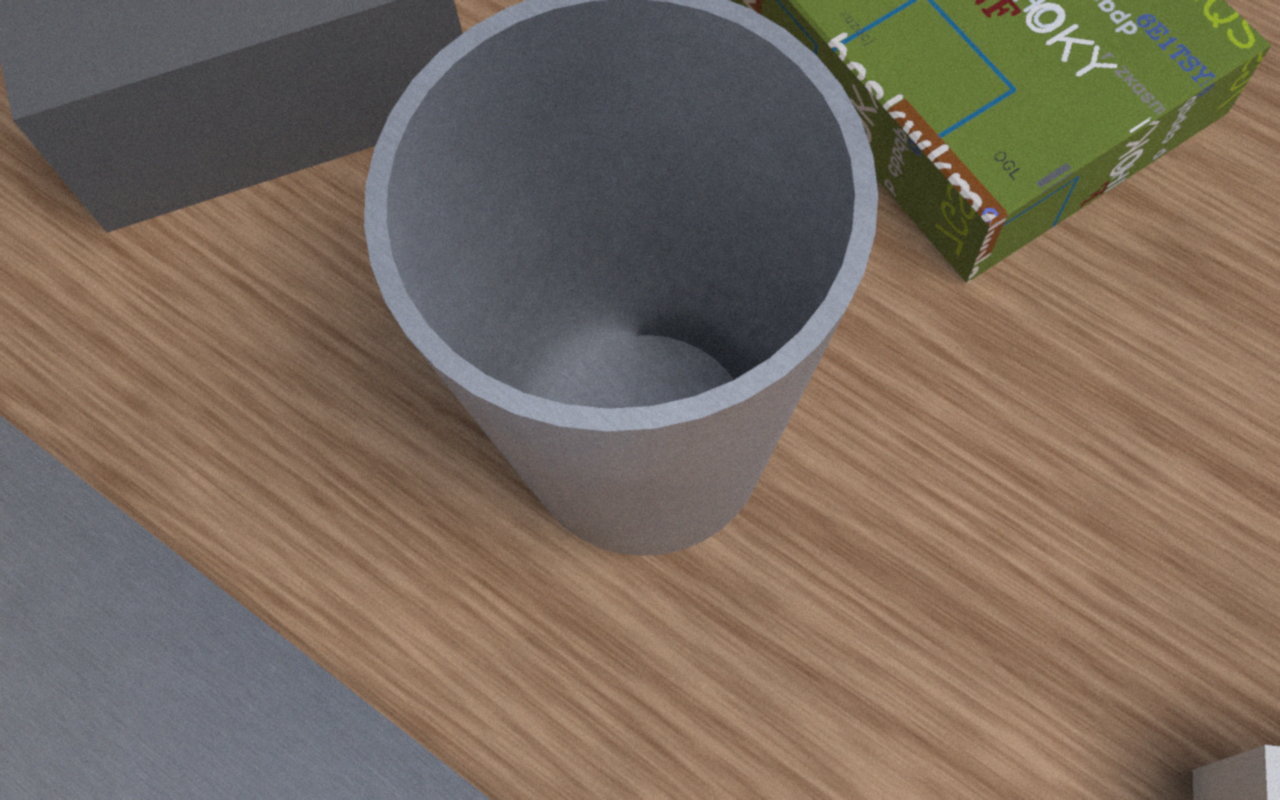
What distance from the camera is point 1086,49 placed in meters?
0.268

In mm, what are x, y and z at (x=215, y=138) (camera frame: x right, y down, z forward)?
(-87, -53, 275)

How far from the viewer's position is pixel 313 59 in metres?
0.264

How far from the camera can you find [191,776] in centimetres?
100.5

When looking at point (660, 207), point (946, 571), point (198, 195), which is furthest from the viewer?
point (198, 195)

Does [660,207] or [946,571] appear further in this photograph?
[946,571]

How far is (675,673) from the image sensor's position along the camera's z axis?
25.1cm

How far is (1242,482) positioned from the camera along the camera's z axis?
0.855 ft

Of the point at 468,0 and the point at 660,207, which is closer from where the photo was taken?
the point at 660,207

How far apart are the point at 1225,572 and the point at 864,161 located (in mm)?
127

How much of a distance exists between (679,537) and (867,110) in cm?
9.6

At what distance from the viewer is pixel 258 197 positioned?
0.293 metres

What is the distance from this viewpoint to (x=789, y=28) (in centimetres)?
28.4

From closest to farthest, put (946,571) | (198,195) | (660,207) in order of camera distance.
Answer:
1. (660,207)
2. (946,571)
3. (198,195)

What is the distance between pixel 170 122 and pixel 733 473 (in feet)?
0.452

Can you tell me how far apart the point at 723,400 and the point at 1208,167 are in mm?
169

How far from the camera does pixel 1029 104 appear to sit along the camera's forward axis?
26.4 centimetres

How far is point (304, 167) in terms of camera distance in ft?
0.966

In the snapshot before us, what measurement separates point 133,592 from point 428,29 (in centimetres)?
89.6

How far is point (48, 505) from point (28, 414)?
890mm

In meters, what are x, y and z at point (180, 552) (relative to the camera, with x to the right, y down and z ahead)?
(-0.090, 0.030, 0.265)

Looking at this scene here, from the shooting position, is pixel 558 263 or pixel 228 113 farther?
pixel 228 113

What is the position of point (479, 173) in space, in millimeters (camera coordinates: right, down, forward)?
(-25, -35, 208)
